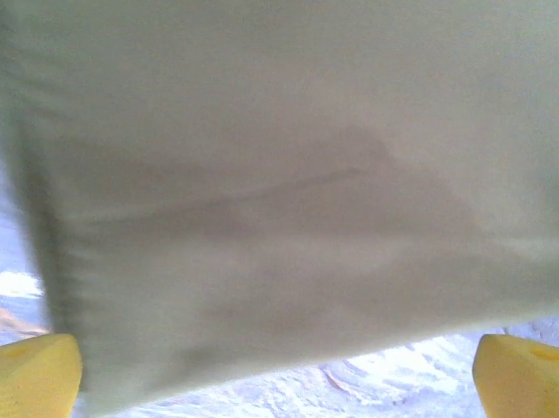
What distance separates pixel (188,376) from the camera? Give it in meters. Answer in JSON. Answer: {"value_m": 0.168}
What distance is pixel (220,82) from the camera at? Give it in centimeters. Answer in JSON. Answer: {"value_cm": 13.4}
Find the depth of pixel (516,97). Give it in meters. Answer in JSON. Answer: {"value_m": 0.192}
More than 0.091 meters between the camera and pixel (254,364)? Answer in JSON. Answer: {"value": true}
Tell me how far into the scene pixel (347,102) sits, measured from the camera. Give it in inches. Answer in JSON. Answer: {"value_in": 6.2}
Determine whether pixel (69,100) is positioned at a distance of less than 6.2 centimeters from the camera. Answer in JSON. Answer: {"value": false}
